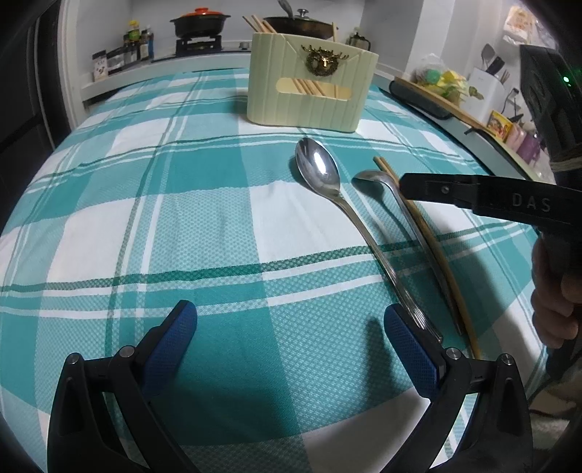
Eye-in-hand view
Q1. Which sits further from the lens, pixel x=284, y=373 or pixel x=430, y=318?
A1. Pixel x=430, y=318

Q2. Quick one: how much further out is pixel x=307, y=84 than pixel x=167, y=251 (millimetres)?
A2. ~92 mm

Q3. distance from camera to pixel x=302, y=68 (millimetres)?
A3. ~203 mm

